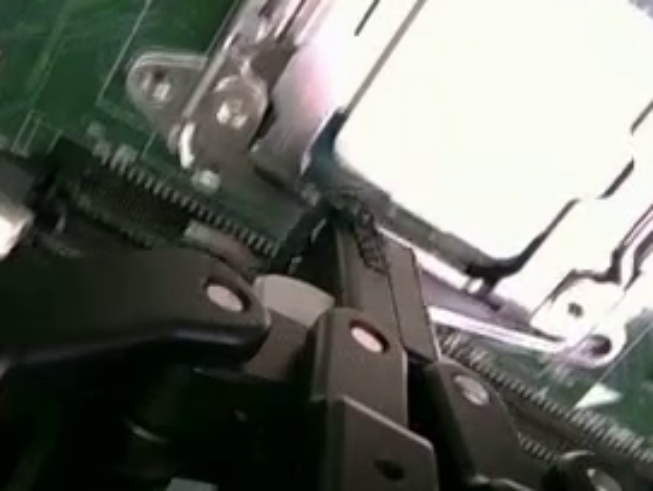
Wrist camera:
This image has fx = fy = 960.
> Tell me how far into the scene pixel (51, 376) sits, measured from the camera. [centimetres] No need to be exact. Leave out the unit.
9
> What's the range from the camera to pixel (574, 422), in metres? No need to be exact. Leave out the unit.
0.19
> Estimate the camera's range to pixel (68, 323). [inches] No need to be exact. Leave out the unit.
4
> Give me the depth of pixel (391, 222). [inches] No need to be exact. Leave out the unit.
7
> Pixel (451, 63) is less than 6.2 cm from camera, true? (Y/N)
N
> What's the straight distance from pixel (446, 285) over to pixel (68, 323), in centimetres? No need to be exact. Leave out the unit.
9
